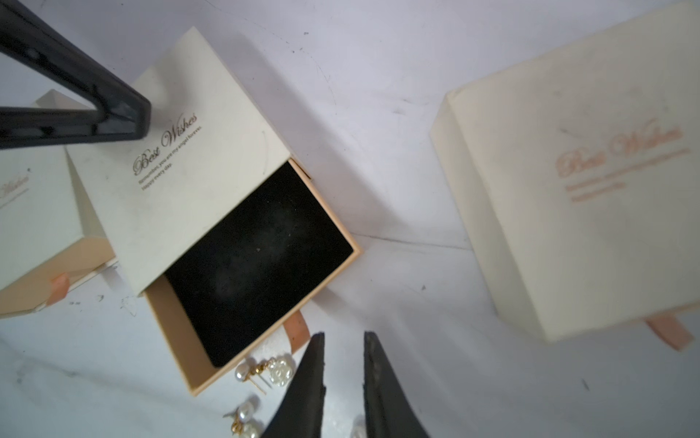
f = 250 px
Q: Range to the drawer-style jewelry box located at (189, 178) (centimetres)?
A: 11.4 centimetres
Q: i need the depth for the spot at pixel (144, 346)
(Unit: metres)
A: 0.141 metres
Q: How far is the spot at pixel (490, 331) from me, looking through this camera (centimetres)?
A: 11.4 centimetres
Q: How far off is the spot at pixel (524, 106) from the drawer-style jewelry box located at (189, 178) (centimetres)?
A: 14.4 centimetres
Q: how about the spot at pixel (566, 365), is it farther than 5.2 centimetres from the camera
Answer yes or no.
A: yes
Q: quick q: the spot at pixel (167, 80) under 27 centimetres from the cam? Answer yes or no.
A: yes
